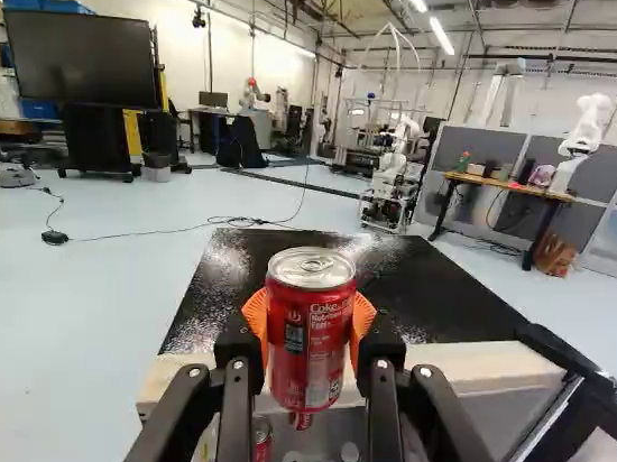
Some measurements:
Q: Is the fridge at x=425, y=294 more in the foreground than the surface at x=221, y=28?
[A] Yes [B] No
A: A
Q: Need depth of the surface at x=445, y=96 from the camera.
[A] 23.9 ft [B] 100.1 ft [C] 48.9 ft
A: A
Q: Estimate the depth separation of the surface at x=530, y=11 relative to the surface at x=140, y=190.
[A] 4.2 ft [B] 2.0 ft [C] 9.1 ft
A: C
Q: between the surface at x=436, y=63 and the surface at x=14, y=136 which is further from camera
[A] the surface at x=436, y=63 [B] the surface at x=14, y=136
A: A
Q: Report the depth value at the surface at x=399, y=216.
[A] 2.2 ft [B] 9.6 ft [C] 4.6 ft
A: B
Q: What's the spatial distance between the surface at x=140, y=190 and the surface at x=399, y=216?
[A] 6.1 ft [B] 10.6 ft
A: B
